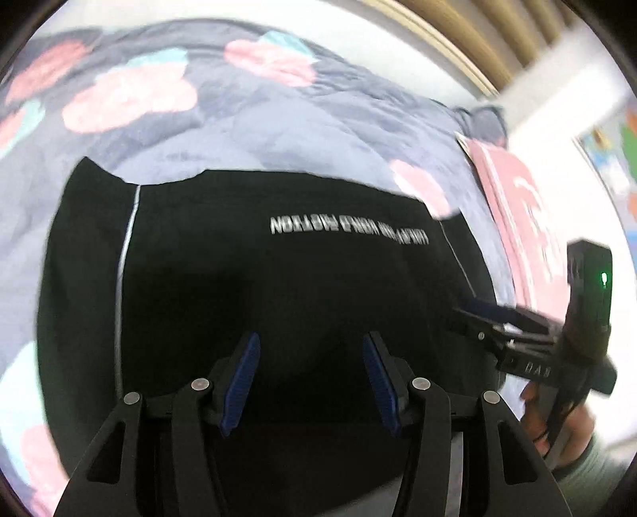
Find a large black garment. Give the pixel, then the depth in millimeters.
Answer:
(279,286), 160 millimeters

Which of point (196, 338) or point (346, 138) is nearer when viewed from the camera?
point (196, 338)

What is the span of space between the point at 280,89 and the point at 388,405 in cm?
47.2

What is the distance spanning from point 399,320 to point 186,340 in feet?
0.498

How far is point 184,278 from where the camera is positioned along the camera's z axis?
151 mm

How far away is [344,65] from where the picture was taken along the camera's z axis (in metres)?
0.467

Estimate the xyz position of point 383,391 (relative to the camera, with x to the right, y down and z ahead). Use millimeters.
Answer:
(24, 42, 77)

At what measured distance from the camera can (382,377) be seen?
8.0 cm

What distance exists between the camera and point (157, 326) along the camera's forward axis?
0.443 ft

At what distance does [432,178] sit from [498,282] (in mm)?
276

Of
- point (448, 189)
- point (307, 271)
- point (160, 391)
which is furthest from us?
point (448, 189)

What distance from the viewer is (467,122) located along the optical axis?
2.060ft

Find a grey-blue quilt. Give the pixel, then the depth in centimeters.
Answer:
(247, 131), 28.2 centimeters

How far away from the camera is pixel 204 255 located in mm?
158

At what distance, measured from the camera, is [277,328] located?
148mm

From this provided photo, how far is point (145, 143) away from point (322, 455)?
1.117 feet

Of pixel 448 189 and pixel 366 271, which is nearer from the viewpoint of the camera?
pixel 366 271

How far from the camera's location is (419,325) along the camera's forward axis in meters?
0.183

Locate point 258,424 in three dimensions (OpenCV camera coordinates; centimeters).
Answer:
(-3.3, 8.9, 11.9)
